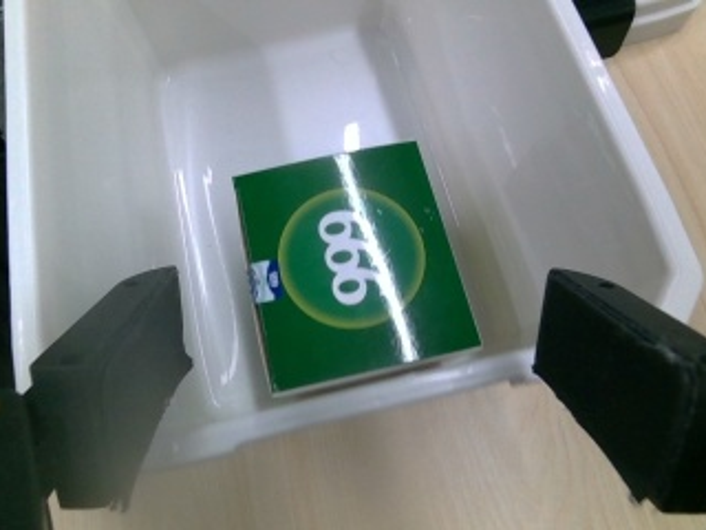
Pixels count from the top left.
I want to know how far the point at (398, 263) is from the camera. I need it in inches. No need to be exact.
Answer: 7 inches from the camera.
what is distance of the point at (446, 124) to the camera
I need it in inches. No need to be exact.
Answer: About 10 inches from the camera.
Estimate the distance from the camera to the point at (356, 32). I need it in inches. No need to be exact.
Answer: It's about 11 inches away.
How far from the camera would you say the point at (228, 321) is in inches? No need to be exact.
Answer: Looks like 10 inches.
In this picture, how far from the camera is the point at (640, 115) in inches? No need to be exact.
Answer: 11 inches from the camera.
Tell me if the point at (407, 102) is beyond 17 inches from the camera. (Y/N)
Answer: N
